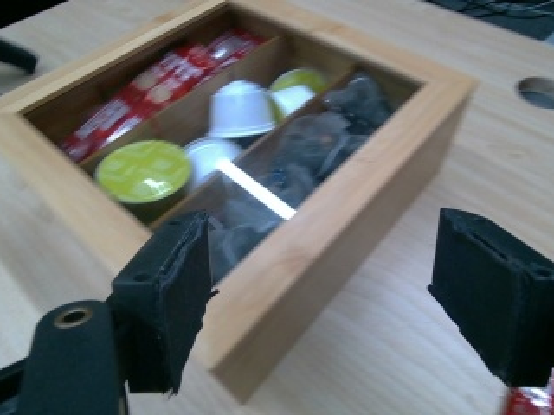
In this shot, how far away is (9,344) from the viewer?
0.240m

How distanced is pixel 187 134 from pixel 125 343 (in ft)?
0.738

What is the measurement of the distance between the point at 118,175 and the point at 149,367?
0.170 metres

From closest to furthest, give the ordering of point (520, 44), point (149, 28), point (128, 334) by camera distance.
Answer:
point (128, 334), point (149, 28), point (520, 44)

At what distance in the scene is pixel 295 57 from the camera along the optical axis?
0.314 meters

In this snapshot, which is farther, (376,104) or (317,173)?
(376,104)

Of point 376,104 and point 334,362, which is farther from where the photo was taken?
point 376,104

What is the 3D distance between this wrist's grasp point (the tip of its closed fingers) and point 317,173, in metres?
0.119

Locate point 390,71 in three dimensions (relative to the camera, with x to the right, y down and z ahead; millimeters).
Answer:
(79, -95, 258)

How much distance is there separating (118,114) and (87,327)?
0.817ft

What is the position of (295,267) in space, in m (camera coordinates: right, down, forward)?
(0.008, 0.026, 0.164)

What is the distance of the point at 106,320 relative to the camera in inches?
2.51

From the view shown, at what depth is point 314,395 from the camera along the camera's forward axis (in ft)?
0.694

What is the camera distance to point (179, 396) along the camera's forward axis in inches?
8.46

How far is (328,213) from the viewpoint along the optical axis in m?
0.178

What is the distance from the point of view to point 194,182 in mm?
234

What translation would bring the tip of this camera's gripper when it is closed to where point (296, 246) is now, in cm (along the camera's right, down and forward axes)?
(-0.4, 0.9, 5.8)

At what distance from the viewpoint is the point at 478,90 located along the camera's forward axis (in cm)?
35.6

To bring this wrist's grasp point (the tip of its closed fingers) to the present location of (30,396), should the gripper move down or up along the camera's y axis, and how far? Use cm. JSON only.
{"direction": "down", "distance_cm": 1.6}

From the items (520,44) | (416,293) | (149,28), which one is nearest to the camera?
(416,293)

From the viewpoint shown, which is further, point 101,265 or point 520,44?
point 520,44

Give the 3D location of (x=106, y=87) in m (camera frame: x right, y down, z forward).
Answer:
(-0.125, -0.089, 0.280)

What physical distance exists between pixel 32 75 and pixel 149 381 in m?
0.453

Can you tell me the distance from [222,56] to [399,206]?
0.637ft

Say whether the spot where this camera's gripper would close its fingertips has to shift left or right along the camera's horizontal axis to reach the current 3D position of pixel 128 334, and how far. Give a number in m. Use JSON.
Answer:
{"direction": "left", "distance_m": 0.039}

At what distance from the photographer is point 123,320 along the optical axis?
0.225 feet

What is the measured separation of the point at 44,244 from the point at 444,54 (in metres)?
0.415
